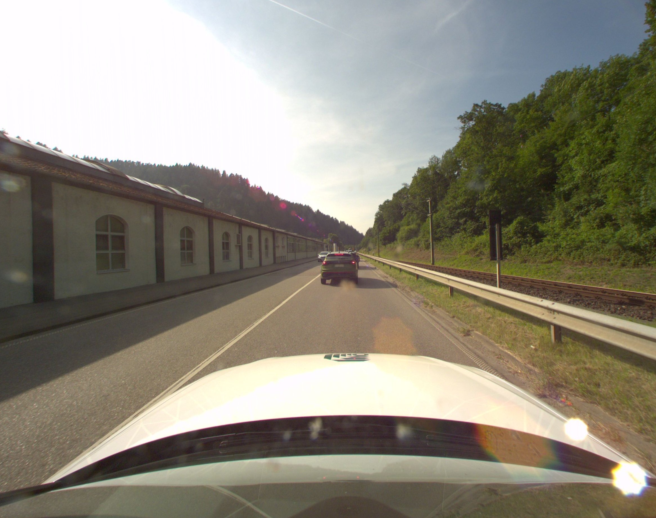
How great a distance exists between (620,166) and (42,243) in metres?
27.6

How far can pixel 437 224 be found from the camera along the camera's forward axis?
4548 centimetres

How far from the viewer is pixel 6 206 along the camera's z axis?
788cm

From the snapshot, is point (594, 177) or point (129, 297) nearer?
point (129, 297)

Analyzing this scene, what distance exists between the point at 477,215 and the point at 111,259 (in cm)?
4099

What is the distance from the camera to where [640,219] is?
46.9 ft

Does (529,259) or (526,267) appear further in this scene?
(529,259)

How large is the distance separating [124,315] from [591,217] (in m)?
31.6

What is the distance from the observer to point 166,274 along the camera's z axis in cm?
1430

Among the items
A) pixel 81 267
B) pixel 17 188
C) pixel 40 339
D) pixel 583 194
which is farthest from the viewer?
pixel 583 194

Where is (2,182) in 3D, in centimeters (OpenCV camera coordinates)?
(-874, -205, 780)

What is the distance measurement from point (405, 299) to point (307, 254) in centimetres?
5104

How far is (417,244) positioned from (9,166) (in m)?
56.4

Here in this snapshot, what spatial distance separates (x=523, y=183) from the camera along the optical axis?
32.4 metres

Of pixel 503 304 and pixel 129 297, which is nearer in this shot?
pixel 503 304

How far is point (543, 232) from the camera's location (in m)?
23.0

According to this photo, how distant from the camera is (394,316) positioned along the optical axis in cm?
634

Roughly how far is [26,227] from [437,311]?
11685mm

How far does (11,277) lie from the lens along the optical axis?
26.3 ft

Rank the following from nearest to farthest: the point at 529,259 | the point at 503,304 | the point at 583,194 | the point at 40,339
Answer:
the point at 503,304
the point at 40,339
the point at 529,259
the point at 583,194

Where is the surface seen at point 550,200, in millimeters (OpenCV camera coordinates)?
(24797, -6427, 28755)

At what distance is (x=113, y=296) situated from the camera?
32.0 ft

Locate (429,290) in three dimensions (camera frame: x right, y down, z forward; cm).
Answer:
(343, 105, 898)
